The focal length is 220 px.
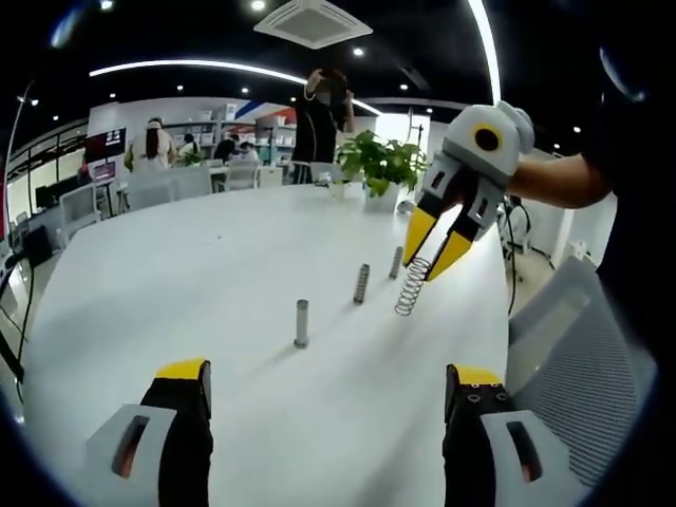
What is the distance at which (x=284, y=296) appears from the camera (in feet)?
1.005

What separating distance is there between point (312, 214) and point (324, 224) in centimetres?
10.8

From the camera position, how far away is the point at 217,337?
0.217m

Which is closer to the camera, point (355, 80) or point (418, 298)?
point (418, 298)

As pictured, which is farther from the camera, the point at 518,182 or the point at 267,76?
the point at 267,76

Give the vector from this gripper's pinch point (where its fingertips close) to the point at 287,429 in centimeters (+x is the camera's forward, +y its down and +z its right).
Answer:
(2.4, 7.6, -4.1)

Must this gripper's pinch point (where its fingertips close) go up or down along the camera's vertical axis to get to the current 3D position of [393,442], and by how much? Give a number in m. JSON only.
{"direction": "down", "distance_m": 0.089}

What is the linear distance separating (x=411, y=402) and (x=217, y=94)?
5.780 m

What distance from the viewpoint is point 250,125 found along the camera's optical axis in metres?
4.223

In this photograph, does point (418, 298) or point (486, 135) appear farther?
point (418, 298)

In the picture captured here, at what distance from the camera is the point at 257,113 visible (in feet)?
13.792

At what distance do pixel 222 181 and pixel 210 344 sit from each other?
3.097 meters

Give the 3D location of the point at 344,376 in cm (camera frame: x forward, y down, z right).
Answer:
(19.7, 11.2, 1.0)

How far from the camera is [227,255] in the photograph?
1.306 ft

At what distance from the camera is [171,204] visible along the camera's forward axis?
765 mm

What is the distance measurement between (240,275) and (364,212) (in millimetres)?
582

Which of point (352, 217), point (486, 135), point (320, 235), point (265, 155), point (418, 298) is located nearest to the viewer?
point (486, 135)

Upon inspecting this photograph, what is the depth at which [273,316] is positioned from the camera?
0.265 metres

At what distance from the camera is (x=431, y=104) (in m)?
3.867

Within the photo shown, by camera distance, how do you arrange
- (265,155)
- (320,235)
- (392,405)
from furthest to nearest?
1. (265,155)
2. (320,235)
3. (392,405)

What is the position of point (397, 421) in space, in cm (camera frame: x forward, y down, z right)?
(15.2, 13.9, 5.5)

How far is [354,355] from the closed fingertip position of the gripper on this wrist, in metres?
0.117

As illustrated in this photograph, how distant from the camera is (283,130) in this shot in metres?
4.459

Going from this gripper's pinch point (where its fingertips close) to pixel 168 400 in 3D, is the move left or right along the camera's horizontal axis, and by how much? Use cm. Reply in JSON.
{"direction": "left", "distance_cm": 7.0}

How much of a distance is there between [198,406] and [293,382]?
134mm

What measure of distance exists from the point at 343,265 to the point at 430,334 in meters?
0.203

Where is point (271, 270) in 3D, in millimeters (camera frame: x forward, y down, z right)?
(367, 15, -106)
